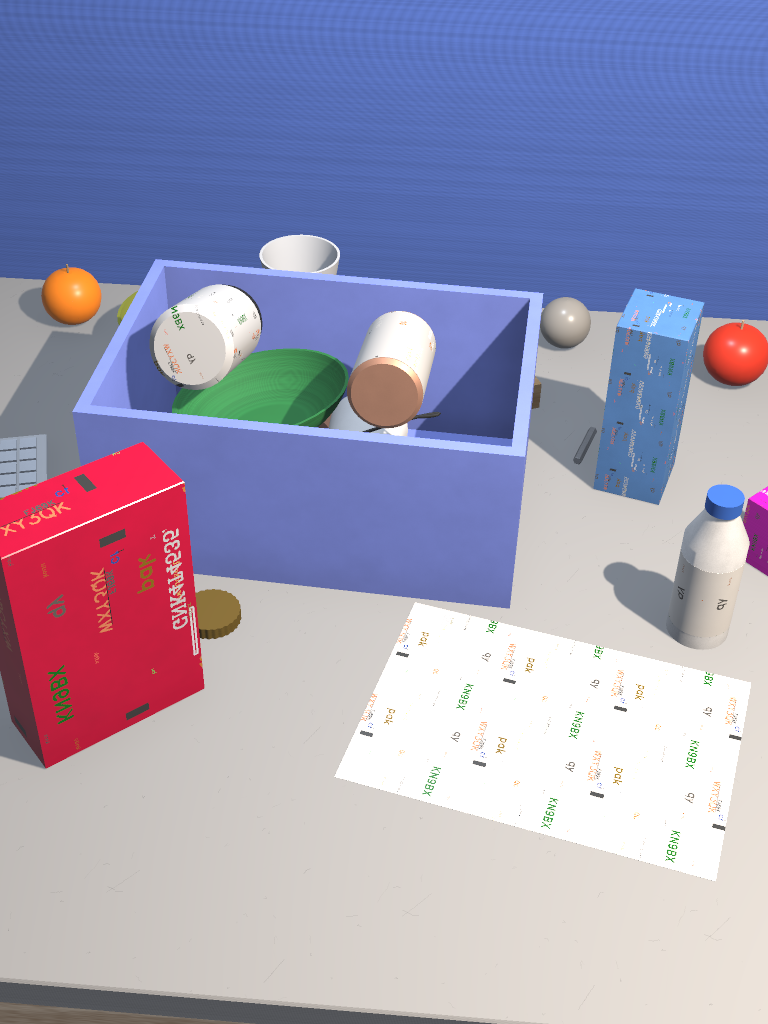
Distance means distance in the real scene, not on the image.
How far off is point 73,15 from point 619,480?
93.5 cm

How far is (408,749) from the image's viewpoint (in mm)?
1115

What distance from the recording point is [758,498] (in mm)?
1256

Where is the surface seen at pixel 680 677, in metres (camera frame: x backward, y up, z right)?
(-1.180, -0.140, 0.251)

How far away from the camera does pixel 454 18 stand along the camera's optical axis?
170.4 cm

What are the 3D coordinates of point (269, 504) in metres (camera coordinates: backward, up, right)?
(-1.205, 0.006, -0.099)

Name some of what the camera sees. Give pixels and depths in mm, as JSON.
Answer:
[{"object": "bottle", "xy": [709, 571], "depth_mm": 1149}, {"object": "bowl", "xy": [272, 389], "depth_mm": 1342}]

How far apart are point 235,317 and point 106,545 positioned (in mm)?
320

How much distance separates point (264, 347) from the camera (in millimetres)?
1403

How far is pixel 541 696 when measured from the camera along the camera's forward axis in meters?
1.161

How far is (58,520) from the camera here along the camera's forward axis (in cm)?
98.5

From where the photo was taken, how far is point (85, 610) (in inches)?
40.48

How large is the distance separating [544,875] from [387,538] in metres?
0.327

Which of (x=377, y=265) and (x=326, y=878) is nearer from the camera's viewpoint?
(x=326, y=878)

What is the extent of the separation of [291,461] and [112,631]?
0.711ft

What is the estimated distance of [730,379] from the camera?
1489 millimetres

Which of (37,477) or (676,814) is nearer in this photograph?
(676,814)
